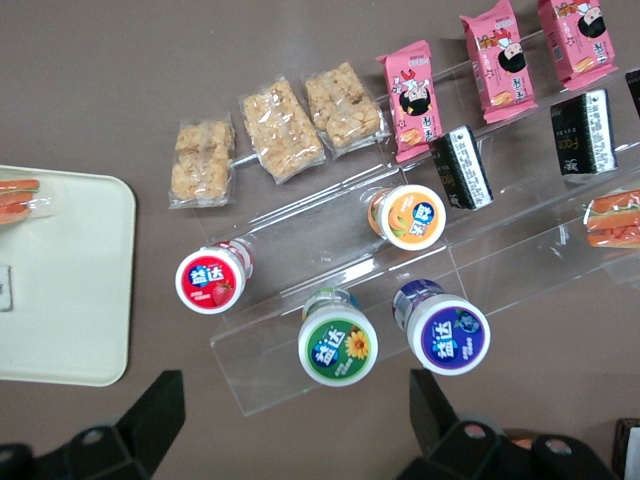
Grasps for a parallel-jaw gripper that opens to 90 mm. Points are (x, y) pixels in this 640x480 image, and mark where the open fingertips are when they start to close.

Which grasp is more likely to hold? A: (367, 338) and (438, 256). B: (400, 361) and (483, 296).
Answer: B

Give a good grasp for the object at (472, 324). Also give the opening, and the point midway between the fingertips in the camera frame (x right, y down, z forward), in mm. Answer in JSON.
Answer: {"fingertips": [[406, 358], [471, 288]], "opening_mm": 73, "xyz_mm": [88, 64, 295]}

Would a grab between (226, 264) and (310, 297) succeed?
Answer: No

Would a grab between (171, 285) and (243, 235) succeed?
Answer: Yes

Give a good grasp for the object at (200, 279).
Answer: [[190, 242], [243, 308]]

